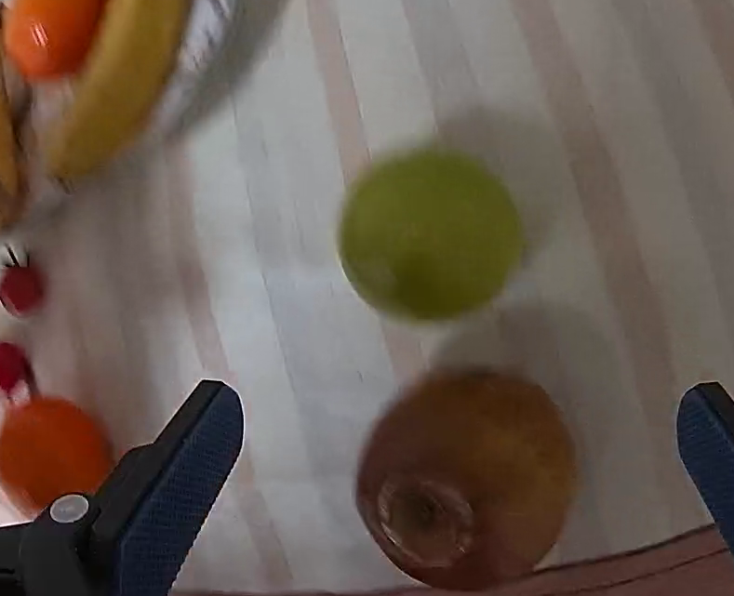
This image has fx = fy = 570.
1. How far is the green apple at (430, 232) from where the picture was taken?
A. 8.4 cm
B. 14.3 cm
B
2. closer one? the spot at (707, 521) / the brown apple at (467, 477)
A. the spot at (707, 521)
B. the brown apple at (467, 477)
B
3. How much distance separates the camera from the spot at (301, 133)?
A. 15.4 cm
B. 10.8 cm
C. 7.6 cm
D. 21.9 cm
D
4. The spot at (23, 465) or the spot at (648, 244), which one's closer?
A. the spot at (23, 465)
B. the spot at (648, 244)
B
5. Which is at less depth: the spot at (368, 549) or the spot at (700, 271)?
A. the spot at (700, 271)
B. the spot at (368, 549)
A
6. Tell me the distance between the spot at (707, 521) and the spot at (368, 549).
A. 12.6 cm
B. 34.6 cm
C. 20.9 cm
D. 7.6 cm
A
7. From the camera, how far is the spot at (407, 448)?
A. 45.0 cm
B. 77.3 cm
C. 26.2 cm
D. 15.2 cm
D
